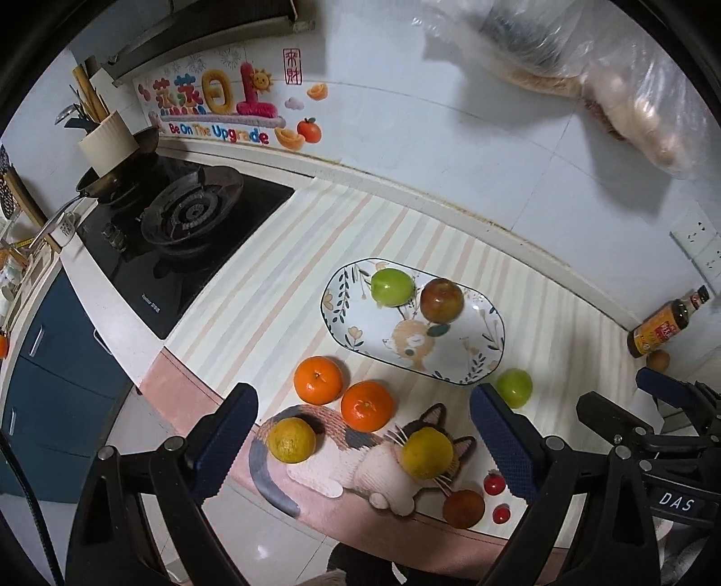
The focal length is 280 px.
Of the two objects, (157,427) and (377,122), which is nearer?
(377,122)

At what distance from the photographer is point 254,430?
0.33m

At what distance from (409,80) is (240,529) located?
1475 millimetres

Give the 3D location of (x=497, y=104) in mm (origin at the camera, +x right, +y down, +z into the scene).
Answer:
(193, -288, 283)

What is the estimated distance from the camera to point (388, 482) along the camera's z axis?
11.90 inches

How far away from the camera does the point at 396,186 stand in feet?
1.65

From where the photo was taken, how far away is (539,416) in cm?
34.2

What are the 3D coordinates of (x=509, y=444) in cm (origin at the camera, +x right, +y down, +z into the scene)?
(5.0, 4.7, 7.6)

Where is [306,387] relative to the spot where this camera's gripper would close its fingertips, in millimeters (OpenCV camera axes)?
(-67, 62, 185)

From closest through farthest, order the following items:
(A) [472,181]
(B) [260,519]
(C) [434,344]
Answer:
1. (C) [434,344]
2. (A) [472,181]
3. (B) [260,519]

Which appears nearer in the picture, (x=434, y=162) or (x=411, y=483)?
(x=411, y=483)

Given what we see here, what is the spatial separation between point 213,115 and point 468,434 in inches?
35.03

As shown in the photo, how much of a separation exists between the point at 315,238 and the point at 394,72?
323 millimetres

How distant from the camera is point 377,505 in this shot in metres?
0.29

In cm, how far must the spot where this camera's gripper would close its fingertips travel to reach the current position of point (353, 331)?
26.1

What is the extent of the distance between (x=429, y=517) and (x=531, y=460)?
1.041ft

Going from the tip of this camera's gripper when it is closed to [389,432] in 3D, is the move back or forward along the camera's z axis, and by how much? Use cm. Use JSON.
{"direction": "forward", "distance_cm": 20.5}

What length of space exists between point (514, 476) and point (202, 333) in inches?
17.37

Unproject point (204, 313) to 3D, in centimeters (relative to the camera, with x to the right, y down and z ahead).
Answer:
(-26.1, 1.2, 40.4)

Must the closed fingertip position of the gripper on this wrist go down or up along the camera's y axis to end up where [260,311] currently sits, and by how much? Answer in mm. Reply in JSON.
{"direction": "up", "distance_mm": 27}

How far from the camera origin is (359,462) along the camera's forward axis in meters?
0.32

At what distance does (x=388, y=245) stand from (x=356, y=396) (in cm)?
27.6

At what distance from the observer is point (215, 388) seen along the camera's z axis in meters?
0.35

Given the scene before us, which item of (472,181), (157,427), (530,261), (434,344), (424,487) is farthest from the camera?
(157,427)

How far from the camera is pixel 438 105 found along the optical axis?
13.03 inches

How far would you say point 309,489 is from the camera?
11.57 inches

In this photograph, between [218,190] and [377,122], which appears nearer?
[377,122]
